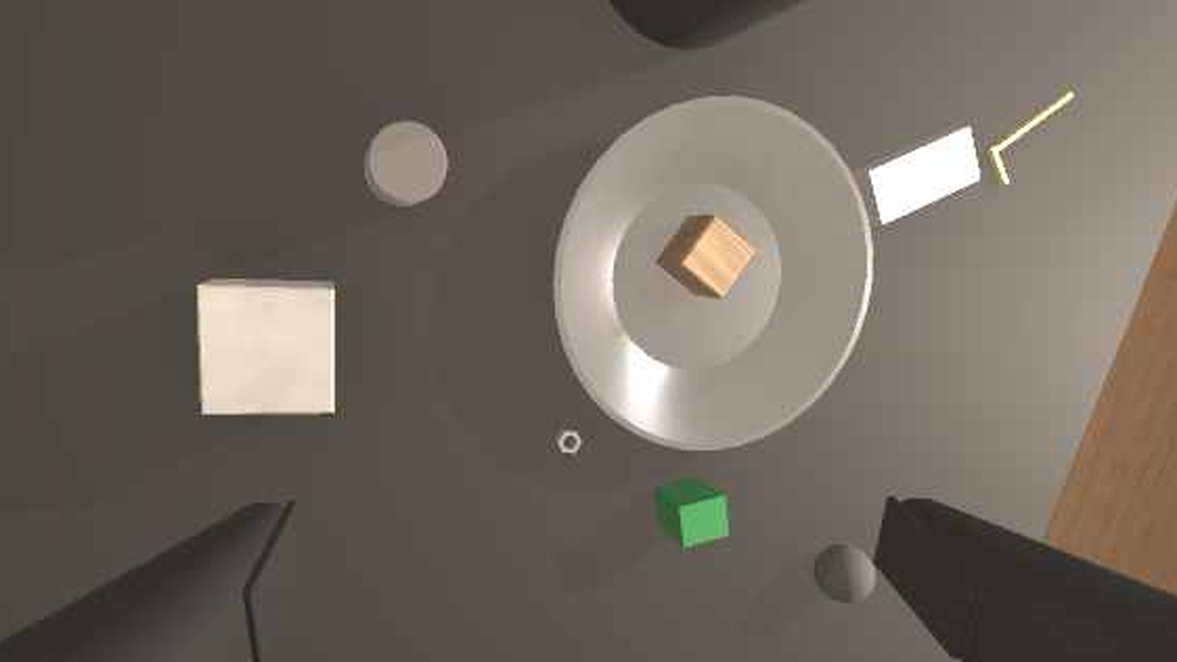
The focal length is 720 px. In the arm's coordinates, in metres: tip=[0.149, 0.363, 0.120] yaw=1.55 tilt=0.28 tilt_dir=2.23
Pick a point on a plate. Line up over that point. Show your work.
Plate: at (769, 315)
Going straight down, the gripper lands at: (444, 362)
Offset right in the picture ≈ 0.151 m
Offset up in the picture ≈ 0.017 m
Picture right, in the arm's axes = (cos(yaw), sin(yaw)) = (cos(1.55), sin(1.55)) = (0.021, 1.000)
Picture up, in the arm's axes = (-sin(yaw), cos(yaw)) = (-1.000, 0.021)
Move = offset right * picture right + offset up * picture up = 0.151 * (0.021, 1.000) + 0.017 * (-1.000, 0.021) = (-0.014, 0.151) m
Goal = tip + move = (0.149, 0.363) + (-0.014, 0.151) = (0.135, 0.514) m
Length of the move = sqrt((-0.014)^2 + 0.151^2) = 0.152 m
Lined up before moving (within 0.02 m)? 0.152 >= 0.02, so no
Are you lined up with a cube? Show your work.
Cube: at (264, 346)
Going straight down, the gripper lands at: (444, 362)
Offset right in the picture ≈ -0.068 m
Offset up in the picture ≈ 0.016 m
Picture right, in the arm's axes = (cos(yaw), sin(yaw)) = (cos(1.55), sin(1.55)) = (0.021, 1.000)
Picture up, in the arm's axes = (-sin(yaw), cos(yaw)) = (-1.000, 0.021)
Move = offset right * picture right + offset up * picture up = -0.068 * (0.021, 1.000) + 0.016 * (-1.000, 0.021) = (-0.017, -0.068) m
Goal = tip + move = (0.149, 0.363) + (-0.017, -0.068) = (0.132, 0.295) m
Length of the move = sqrt((-0.017)^2 + (-0.068)^2) = 0.070 m
Lined up (within 0.02 m)? 0.070 >= 0.02, so no
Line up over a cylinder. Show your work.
Cylinder: at (405, 164)
Going straight down, the gripper lands at: (444, 362)
Offset right in the picture ≈ -0.019 m
Offset up in the picture ≈ 0.078 m
Picture right, in the arm's axes = (cos(yaw), sin(yaw)) = (cos(1.55), sin(1.55)) = (0.021, 1.000)
Picture up, in the arm's axes = (-sin(yaw), cos(yaw)) = (-1.000, 0.021)
Move = offset right * picture right + offset up * picture up = -0.019 * (0.021, 1.000) + 0.078 * (-1.000, 0.021) = (-0.078, -0.017) m
Goal = tip + move = (0.149, 0.363) + (-0.078, -0.017) = (0.071, 0.346) m
Length of the move = sqrt((-0.078)^2 + (-0.017)^2) = 0.080 m
Lined up before moving (within 0.02 m)? 0.080 >= 0.02, so no
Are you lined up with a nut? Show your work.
Nut: at (574, 443)
Going straight down, the gripper lands at: (444, 362)
Offset right in the picture ≈ 0.057 m
Offset up in the picture ≈ -0.039 m
Picture right, in the arm's axes = (cos(yaw), sin(yaw)) = (cos(1.55), sin(1.55)) = (0.021, 1.000)
Picture up, in the arm's axes = (-sin(yaw), cos(yaw)) = (-1.000, 0.021)
Move = offset right * picture right + offset up * picture up = 0.057 * (0.021, 1.000) + (-0.039) * (-1.000, 0.021) = (0.040, 0.056) m
Goal = tip + move = (0.149, 0.363) + (0.040, 0.056) = (0.189, 0.419) m
Length of the move = sqrt(0.040^2 + 0.056^2) = 0.069 m
Lined up (within 0.02 m)? 0.069 >= 0.02, so no
